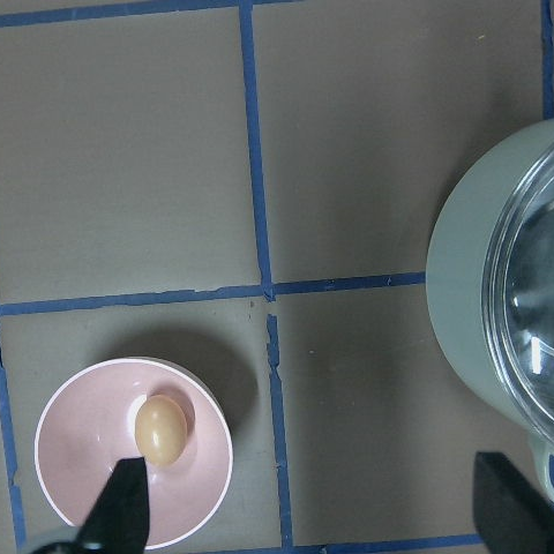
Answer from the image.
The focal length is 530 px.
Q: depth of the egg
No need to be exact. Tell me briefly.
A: The egg has a depth from the camera of 43 cm.
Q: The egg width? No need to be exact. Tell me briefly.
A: Side to side, the width of the egg is about 4 cm.
